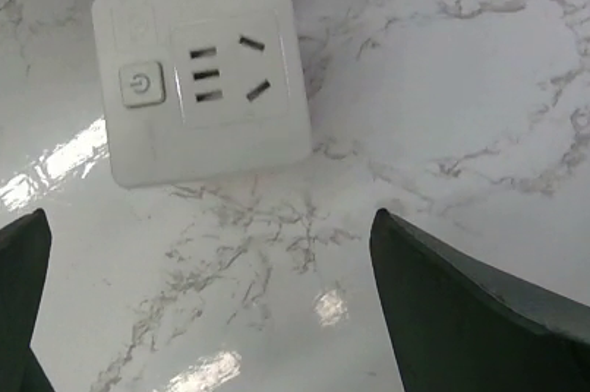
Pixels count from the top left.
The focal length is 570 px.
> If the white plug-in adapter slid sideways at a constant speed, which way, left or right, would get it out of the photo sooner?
left
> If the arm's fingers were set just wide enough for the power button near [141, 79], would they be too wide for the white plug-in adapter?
no
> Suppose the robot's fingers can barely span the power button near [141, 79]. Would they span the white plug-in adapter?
no
